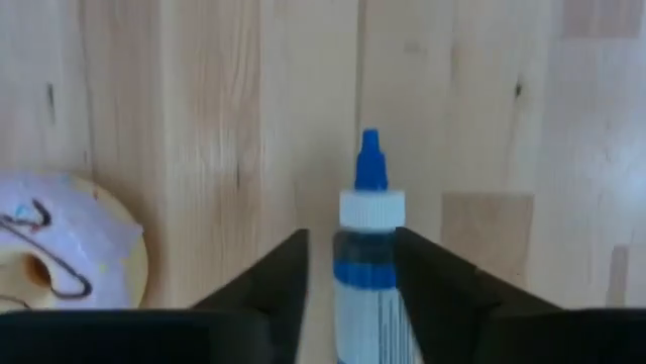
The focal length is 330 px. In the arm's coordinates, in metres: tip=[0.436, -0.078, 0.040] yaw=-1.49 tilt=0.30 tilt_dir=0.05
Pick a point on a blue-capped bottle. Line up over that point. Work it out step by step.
Blue-capped bottle: pixel (368, 265)
Spot straight below the gripper: (351, 234)
Error right in the image: about 0.006 m
Error up in the image: about -0.012 m
Image right, in the arm's axes = (cos(yaw), sin(yaw)) = (cos(-1.49), sin(-1.49)) = (0.081, -0.997)
Image up, in the arm's axes = (-sin(yaw), cos(yaw)) = (0.997, 0.081)
Move = error right * image right + error up * image up = 0.006 * (0.081, -0.997) + (-0.012) * (0.997, 0.081) = (-0.011, -0.007) m
New position = tip + move = (0.436, -0.078) + (-0.011, -0.007) = (0.425, -0.085) m
Length of the move = sqrt((-0.011)^2 + (-0.007)^2) = 0.013 m
Lined up already (within 0.02 m)? 0.013 < 0.02, so yes
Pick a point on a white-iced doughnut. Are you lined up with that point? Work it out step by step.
White-iced doughnut: pixel (56, 252)
Spot straight below the gripper: (351, 234)
Error right in the image: about -0.114 m
Error up in the image: about -0.008 m
Image right, in the arm's axes = (cos(yaw), sin(yaw)) = (cos(-1.49), sin(-1.49)) = (0.081, -0.997)
Image up, in the arm's axes = (-sin(yaw), cos(yaw)) = (0.997, 0.081)
Move = error right * image right + error up * image up = -0.114 * (0.081, -0.997) + (-0.008) * (0.997, 0.081) = (-0.017, 0.113) m
New position = tip + move = (0.436, -0.078) + (-0.017, 0.113) = (0.419, 0.035) m
Length of the move = sqrt((-0.017)^2 + 0.113^2) = 0.114 m
Lined up (within 0.02 m)? 0.114 >= 0.02, so no
